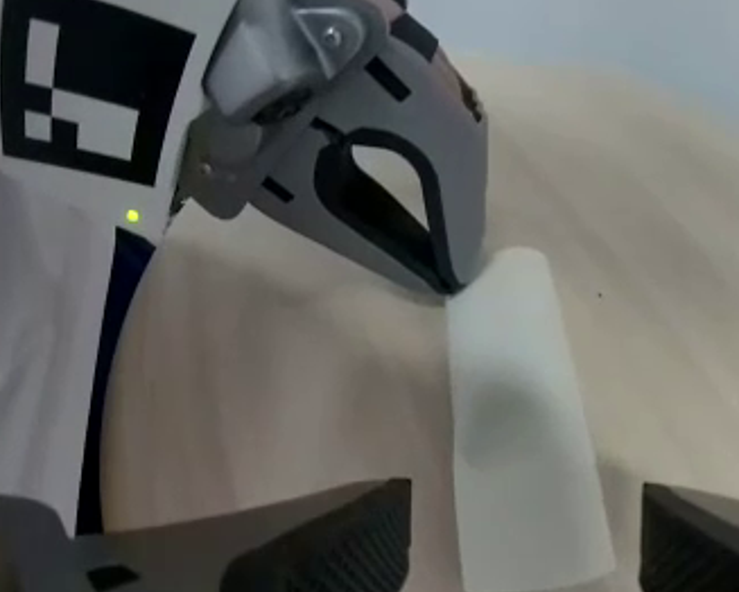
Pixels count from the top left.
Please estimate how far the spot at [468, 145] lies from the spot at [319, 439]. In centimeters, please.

Looks like 14.5 centimeters.

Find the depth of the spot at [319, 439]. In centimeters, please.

About 16.5 centimeters.

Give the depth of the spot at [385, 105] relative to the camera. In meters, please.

Roughly 0.107 meters from the viewpoint.

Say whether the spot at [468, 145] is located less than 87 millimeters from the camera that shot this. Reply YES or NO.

NO.

